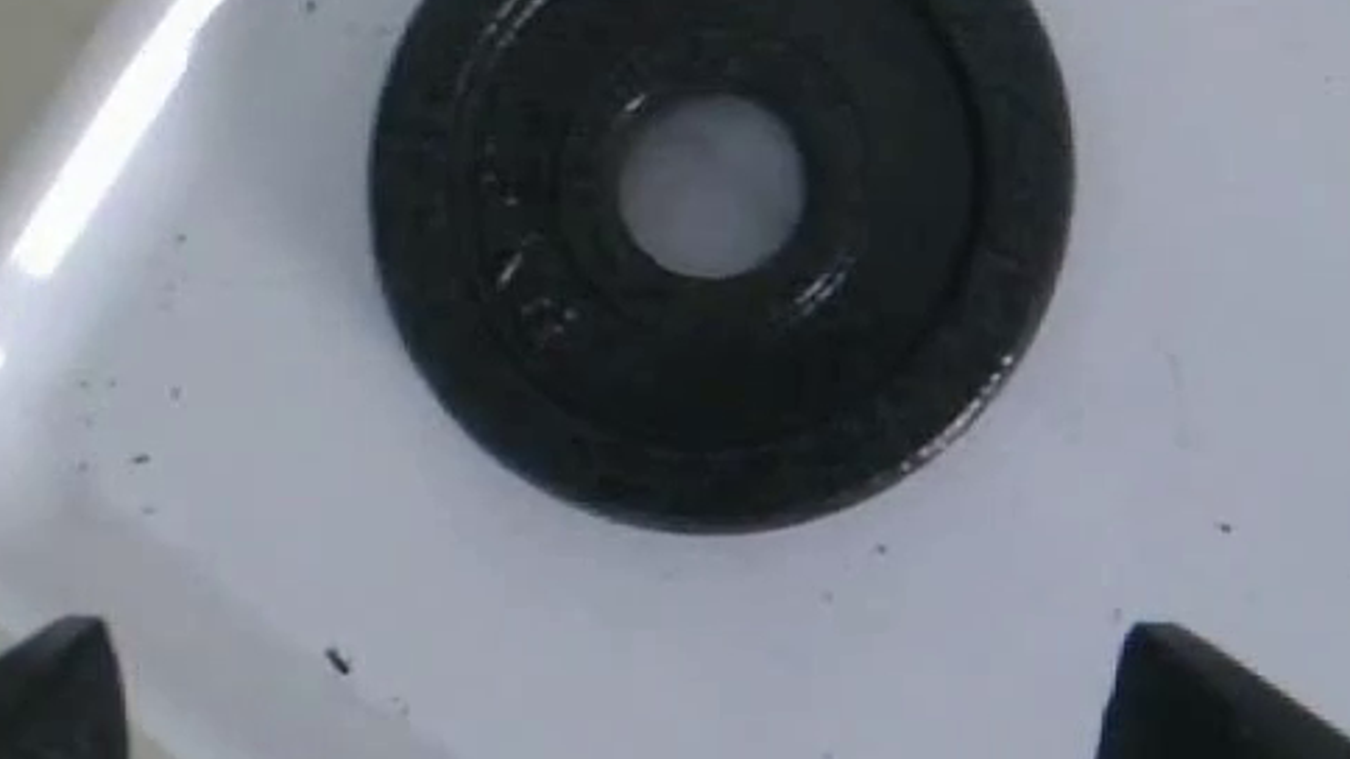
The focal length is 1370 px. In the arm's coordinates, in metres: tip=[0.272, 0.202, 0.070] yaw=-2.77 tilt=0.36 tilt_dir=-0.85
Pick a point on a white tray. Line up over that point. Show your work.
White tray: pixel (171, 428)
Spot straight below the gripper: (682, 568)
Error right in the picture ~ -0.076 m
Error up in the picture ~ 0.018 m
Picture right, in the arm's axes = (cos(yaw), sin(yaw)) = (cos(-2.77), sin(-2.77)) = (-0.932, -0.363)
Picture up, in the arm's axes = (-sin(yaw), cos(yaw)) = (0.363, -0.932)
Move = error right * picture right + error up * picture up = -0.076 * (-0.932, -0.363) + 0.018 * (0.363, -0.932) = (0.077, 0.011) m
Target = tip + move = (0.272, 0.202) + (0.077, 0.011) = (0.349, 0.213) m
Distance to move = sqrt(0.077**2 + 0.011**2) = 0.078 m
Lined up before the move (within 0.02 m)? 0.078 >= 0.02, so no
